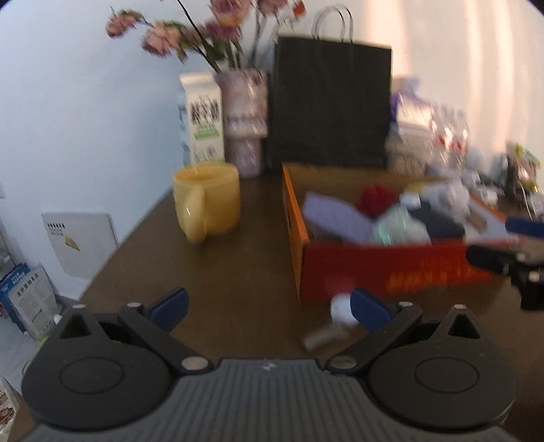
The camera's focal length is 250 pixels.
From where the picture was taken, the brown table at pixel x=237, y=266 is about 293 mm away.
Measured from the camera, the yellow mug at pixel x=206, y=200 is 318 mm away.
The surface at x=456, y=304 and the surface at x=456, y=108 differ in depth, and the closer of them is the surface at x=456, y=304.
From the lens, the red box at pixel x=390, y=268 is about 217 mm away.
The z-distance from the camera to the small bottle at pixel x=324, y=337 is 199 mm.
The range from the camera to the surface at x=153, y=288 is 253 mm.
The real-world distance between the red box at pixel x=390, y=268 and the yellow mug at pixel x=206, y=200 is approximately 231 mm.
Along the camera's viewing axis, the surface at x=344, y=175 is 407 mm out.
